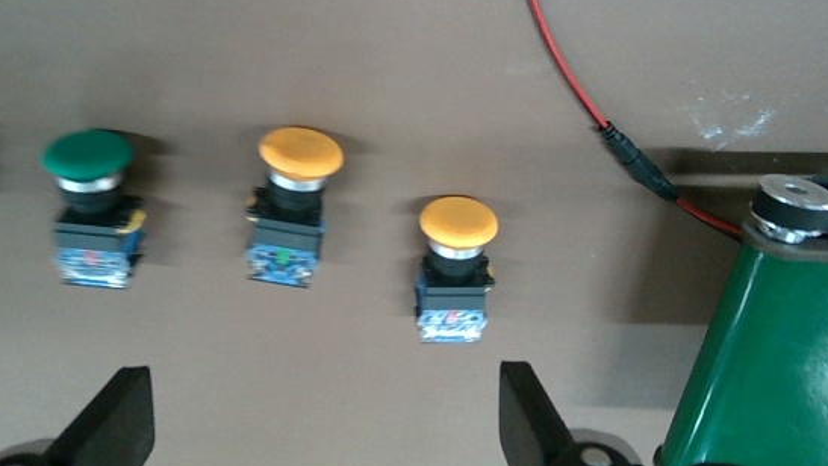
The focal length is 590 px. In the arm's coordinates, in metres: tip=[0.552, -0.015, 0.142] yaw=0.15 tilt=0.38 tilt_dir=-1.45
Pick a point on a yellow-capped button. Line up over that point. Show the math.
Yellow-capped button: pixel (303, 155)
Going straight down, the gripper lands at: (348, 142)
Error right in the image ≈ -0.019 m
Error up in the image ≈ 0.005 m, ignoring height (the point only appears below the landing spot because of the viewpoint)
Image right, in the arm's axes = (cos(yaw), sin(yaw)) = (cos(0.15), sin(0.15)) = (0.989, 0.149)
Image up, in the arm's axes = (-sin(yaw), cos(yaw)) = (-0.149, 0.989)
Move = error right × image right + error up × image up = -0.019 × (0.989, 0.149) + 0.005 × (-0.149, 0.989) = (-0.020, 0.002) m
Target = tip + move = (0.552, -0.015) + (-0.020, 0.002) = (0.532, -0.013) m
Distance to move = √((-0.020)² + 0.002²) = 0.02010 m
Lined up before moving (within 0.02 m)? 0.02010 ≥ 0.02, so no
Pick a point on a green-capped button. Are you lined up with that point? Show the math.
Green-capped button: pixel (87, 155)
Going straight down, the gripper lands at: (348, 142)
Error right in the image ≈ -0.124 m
Error up in the image ≈ 0.006 m, ignoring height (the point only appears below the landing spot because of the viewpoint)
Image right, in the arm's axes = (cos(yaw), sin(yaw)) = (cos(0.15), sin(0.15)) = (0.989, 0.149)
Image up, in the arm's axes = (-sin(yaw), cos(yaw)) = (-0.149, 0.989)
Move = error right × image right + error up × image up = -0.124 × (0.989, 0.149) + 0.006 × (-0.149, 0.989) = (-0.124, -0.013) m
Target = tip + move = (0.552, -0.015) + (-0.124, -0.013) = (0.428, -0.028) m
Distance to move = √((-0.124)² + (-0.013)²) = 0.125 m
Lined up (within 0.02 m)? 0.125 ≥ 0.02, so no
